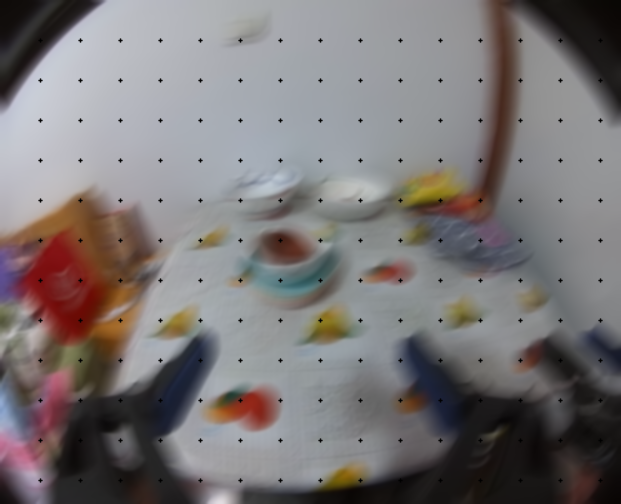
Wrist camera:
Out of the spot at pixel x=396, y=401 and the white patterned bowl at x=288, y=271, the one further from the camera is the white patterned bowl at x=288, y=271.
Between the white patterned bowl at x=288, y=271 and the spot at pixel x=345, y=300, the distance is 11.0 cm.
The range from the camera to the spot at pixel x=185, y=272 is 44.3 cm.
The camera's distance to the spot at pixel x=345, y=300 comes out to 39.4 cm.
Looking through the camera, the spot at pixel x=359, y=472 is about 19.5 cm away.
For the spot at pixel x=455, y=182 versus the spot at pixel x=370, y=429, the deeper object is the spot at pixel x=455, y=182.
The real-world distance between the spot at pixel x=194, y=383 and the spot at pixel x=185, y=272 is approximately 41.2 cm.
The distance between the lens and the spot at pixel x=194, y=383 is 8.5 cm.
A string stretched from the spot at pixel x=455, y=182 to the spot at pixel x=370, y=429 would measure 64.4 cm.
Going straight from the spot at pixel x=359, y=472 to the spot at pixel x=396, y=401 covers 10.6 cm.
